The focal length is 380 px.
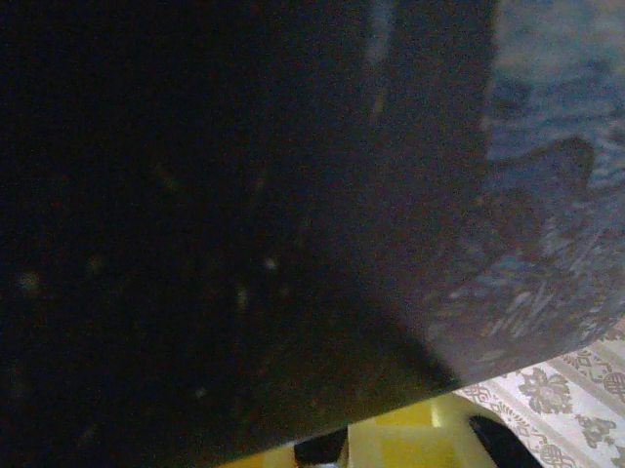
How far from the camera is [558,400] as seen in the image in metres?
0.551

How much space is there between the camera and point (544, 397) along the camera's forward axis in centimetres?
56.1

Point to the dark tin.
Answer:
(547, 195)

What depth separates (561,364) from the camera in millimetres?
553

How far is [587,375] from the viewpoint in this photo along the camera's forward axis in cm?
53.5

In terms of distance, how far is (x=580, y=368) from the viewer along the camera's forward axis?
54.0cm
